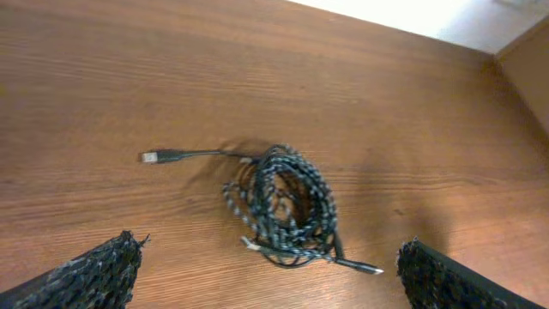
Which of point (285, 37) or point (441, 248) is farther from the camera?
point (285, 37)

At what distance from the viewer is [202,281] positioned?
0.908 feet

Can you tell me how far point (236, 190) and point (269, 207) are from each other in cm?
6.3

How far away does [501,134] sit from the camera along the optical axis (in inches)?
26.20

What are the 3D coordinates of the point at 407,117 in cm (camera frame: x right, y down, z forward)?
(26.1, -7.5, 54.5)

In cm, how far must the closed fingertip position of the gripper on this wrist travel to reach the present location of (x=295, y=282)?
24.4

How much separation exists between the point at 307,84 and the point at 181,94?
0.696 ft

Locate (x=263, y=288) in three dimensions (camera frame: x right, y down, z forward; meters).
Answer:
(-0.012, 0.142, 0.296)

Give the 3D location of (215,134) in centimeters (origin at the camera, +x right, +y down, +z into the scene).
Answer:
(-7.7, -2.7, 36.1)

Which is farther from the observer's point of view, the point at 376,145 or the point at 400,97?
the point at 400,97

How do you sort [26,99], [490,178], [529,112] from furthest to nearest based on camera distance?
[529,112]
[490,178]
[26,99]

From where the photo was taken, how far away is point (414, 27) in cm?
71.0

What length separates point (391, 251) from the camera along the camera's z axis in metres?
0.383

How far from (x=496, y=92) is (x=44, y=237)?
99.9cm

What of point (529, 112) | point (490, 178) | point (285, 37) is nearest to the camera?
point (285, 37)

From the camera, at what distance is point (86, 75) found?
12.99 inches

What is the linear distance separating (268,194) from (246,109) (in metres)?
0.152

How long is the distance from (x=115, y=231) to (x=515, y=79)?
42.42 inches

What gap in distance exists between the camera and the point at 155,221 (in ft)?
0.937

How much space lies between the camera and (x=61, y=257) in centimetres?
24.3

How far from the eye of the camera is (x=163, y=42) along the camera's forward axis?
39.7 centimetres

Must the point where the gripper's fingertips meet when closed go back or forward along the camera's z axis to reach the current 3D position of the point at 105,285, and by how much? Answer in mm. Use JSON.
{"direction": "back", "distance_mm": 19}

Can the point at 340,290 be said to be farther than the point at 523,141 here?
No

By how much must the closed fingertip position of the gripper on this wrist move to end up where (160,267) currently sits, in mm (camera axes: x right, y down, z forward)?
(-110, 75, 173)

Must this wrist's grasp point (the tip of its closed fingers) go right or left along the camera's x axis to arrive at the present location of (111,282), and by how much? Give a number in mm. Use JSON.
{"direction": "left", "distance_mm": 46}

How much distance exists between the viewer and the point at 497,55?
86.8cm

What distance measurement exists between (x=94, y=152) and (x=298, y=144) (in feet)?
0.825
